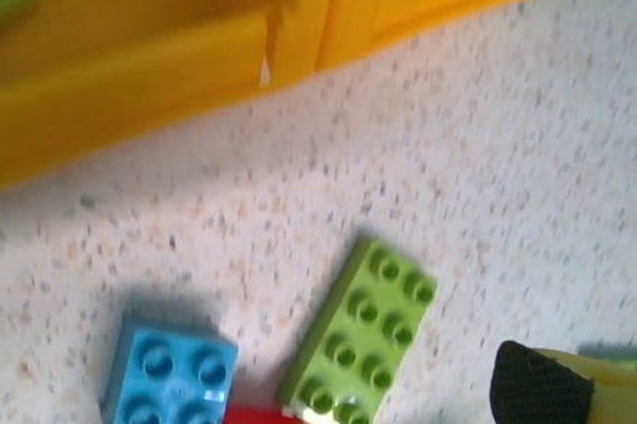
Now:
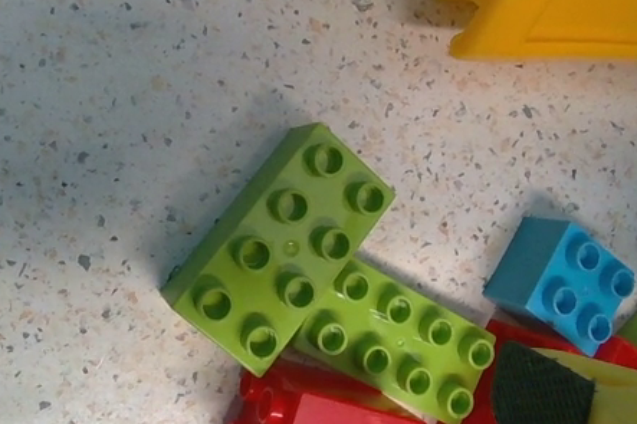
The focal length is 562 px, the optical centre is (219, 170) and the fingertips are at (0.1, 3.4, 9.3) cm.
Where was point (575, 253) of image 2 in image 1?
[143, 363]
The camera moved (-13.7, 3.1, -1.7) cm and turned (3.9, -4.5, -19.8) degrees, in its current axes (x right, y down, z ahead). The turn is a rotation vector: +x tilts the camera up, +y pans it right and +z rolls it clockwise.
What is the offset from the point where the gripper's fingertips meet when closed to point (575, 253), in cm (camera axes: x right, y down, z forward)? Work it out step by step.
In image 1: (143, 363)
Lens distortion: small
With the camera's turn undone = (143, 363) rotated by (-3.9, 4.5, 19.8) degrees = (117, 373)
Disparity in x = 117 − 575 = -458 px
Pixels from centre = 117 − 219 = -102 px
Depth = (focal length × move right − pixels from centre × move ahead) / disparity = (562 × (-13.7) − (-102) × (-1.7)) / (-458) = (-7699.4 − 173.4) / (-458) = -7872.8 / (-458) = 17.2 cm
Right of the camera = (x − centre x) × depth / focal length = (575 − 219) × 17.2 / 562 = 10.9 cm
Down from the camera = (y − centre y) × depth / focal length = (253 − 170) × 17.2 / 562 = 2.5 cm
Offset = (right, down, depth) − fingertips = (10.9, 2.5, 17.2) − (0.1, 3.4, 9.3) = (10.8, -0.9, 7.9) cm
Is that point where the fingertips would close? no
